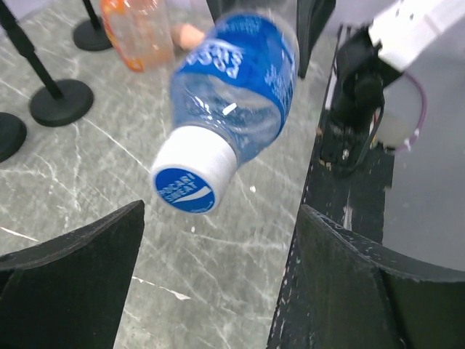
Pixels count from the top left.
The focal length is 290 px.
What's the actual width across the white cap at (194, 167) (inches)? 1.2 inches
How wide does the hand have to open to take the bottle at (231, 87) (inches)? 2.2 inches
Please report the distance between the lens and the white cap at (194, 167). (Unit: inches) 4.1 inches
